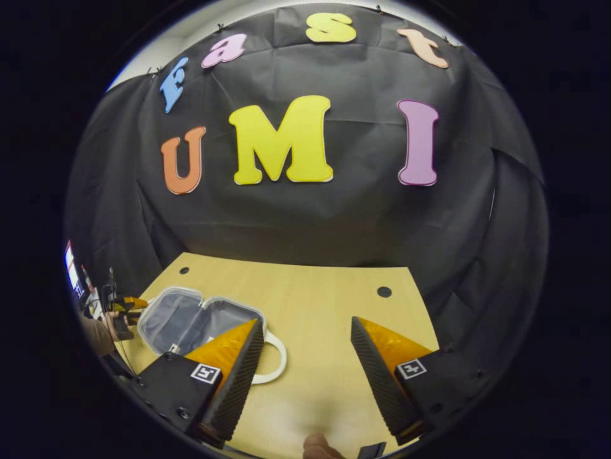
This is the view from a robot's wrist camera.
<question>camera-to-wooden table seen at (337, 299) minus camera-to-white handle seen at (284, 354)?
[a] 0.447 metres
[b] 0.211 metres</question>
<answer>[b]</answer>
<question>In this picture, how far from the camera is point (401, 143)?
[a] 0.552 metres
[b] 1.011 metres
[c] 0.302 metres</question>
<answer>[a]</answer>
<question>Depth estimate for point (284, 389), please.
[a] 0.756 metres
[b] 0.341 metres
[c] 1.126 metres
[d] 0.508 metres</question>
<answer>[b]</answer>
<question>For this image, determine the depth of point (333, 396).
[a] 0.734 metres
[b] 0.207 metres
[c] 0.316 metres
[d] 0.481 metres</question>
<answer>[c]</answer>
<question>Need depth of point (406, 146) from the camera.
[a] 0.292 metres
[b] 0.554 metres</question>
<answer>[b]</answer>
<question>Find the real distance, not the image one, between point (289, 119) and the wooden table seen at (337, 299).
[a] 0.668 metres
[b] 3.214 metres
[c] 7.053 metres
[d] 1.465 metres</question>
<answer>[a]</answer>
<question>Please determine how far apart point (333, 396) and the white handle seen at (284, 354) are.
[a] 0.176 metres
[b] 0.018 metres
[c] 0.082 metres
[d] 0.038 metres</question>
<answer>[a]</answer>
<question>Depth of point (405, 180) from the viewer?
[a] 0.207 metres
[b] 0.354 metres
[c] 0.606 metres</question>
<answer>[c]</answer>
